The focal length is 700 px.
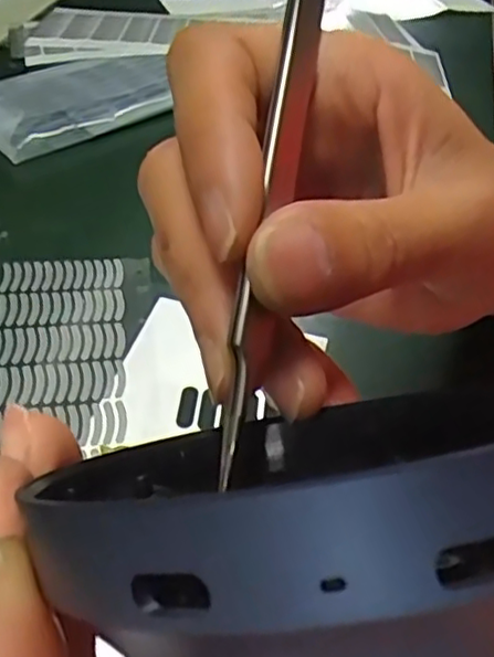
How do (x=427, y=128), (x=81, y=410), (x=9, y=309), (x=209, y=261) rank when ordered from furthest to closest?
(x=9, y=309)
(x=81, y=410)
(x=427, y=128)
(x=209, y=261)

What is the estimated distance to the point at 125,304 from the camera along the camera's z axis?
320 millimetres

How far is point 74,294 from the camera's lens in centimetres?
32.0

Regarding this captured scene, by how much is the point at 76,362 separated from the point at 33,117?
178 mm

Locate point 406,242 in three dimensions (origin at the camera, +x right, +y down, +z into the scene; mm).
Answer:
(33, -18, 144)

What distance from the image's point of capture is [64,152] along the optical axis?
0.403m

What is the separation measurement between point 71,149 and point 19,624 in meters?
0.358

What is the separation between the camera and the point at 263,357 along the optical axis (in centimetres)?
14.0

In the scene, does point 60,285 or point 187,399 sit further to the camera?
point 60,285

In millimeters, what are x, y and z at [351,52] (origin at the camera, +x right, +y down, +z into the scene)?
(24, -64, 160)

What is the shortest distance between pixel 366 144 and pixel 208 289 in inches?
2.38

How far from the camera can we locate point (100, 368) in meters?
0.291

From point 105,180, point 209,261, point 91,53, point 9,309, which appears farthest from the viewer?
point 91,53

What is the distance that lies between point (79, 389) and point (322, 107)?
0.167 meters

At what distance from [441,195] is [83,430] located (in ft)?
0.562

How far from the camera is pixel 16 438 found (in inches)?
4.84

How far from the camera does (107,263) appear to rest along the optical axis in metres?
0.332

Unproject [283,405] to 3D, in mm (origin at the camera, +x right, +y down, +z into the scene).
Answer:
(7, 16, 143)

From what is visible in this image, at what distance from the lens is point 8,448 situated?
12.3 cm

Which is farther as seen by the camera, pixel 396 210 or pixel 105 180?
pixel 105 180

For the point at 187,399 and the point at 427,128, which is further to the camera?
the point at 187,399

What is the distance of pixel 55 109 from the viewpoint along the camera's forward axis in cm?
41.0
